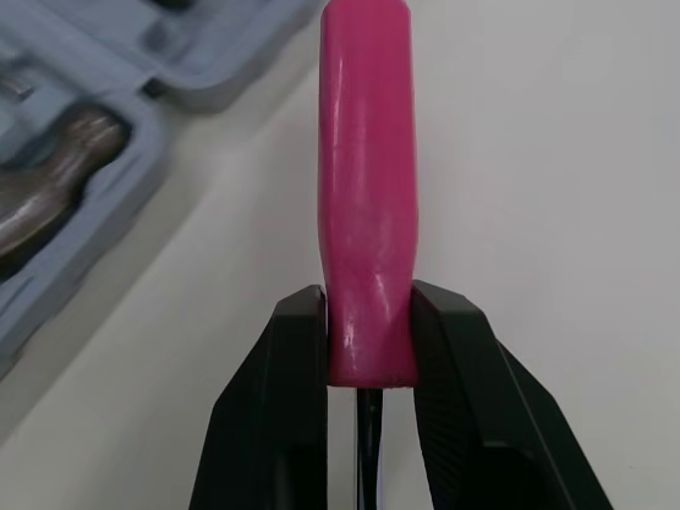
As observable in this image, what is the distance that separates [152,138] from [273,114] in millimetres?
43

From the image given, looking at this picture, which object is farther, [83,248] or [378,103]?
[83,248]

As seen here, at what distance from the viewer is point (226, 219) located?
0.146 meters

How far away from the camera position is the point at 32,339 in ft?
0.431

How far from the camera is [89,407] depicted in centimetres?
12.9

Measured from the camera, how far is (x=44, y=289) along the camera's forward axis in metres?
0.116

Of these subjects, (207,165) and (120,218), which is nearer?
(120,218)

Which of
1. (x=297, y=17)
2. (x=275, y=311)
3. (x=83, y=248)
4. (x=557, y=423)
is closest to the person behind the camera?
(x=557, y=423)

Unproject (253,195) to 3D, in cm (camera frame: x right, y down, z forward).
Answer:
(-2.7, -1.9, 14.9)

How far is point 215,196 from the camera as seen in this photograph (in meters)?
0.147

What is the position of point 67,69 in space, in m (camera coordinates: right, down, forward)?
(-0.078, -0.053, 0.133)

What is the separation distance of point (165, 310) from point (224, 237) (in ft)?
0.089

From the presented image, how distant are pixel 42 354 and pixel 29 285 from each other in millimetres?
26

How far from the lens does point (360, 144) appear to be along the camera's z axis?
0.096 metres

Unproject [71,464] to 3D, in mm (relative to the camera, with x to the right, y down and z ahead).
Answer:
(-72, 56, 125)

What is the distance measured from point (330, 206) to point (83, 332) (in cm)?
8.7

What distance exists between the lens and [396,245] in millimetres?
93

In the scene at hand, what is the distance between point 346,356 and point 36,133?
0.115 meters

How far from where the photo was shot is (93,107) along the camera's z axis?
13.7cm

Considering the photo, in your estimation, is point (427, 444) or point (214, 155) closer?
point (427, 444)

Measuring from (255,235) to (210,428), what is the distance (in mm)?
88

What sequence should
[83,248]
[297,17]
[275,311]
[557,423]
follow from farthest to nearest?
[297,17] → [83,248] → [275,311] → [557,423]

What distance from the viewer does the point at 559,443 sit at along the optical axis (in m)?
0.061
